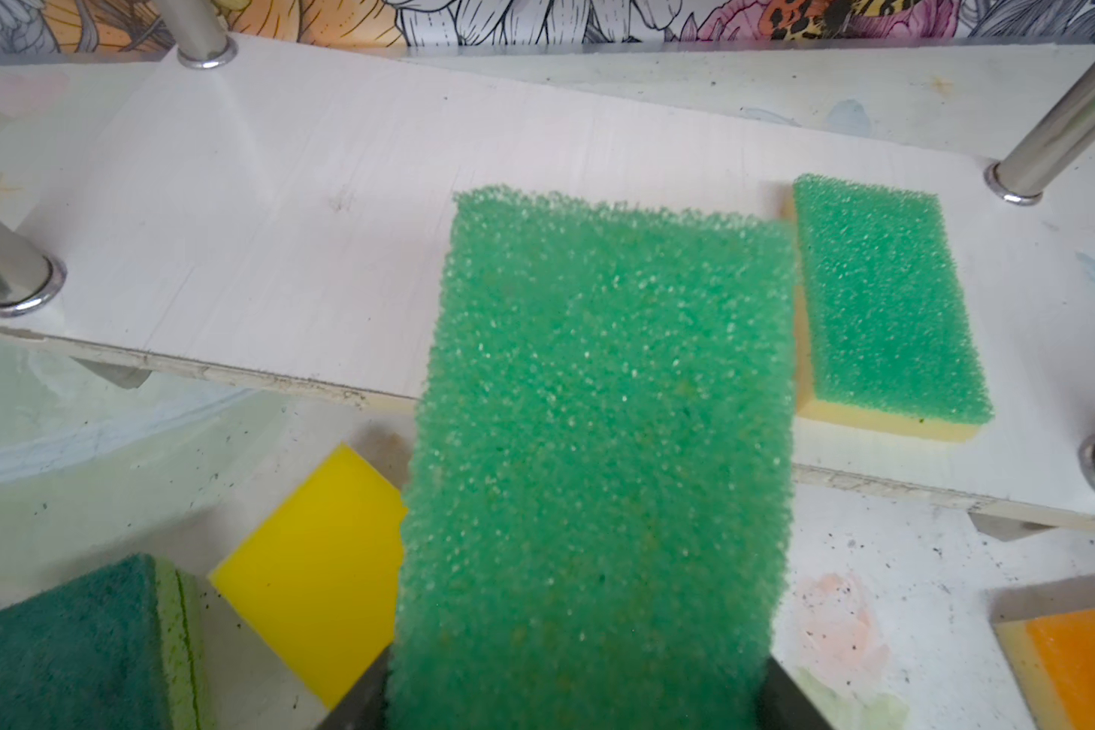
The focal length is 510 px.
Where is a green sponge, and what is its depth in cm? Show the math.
Location: (595, 529)
Opposite edges: (408, 515), (784, 546)
Size in pixels = √((784 − 408)² + (546 − 515)²) = 377 px
Actual size ≈ 6.5 cm
Depth = focal length × actual size ÷ size in pixels = 510 × 6.5 ÷ 377 = 8.8 cm
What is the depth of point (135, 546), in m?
0.23
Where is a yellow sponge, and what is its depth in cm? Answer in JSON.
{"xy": [310, 577], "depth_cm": 20.1}
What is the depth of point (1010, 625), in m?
0.23
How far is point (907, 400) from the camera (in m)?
0.19
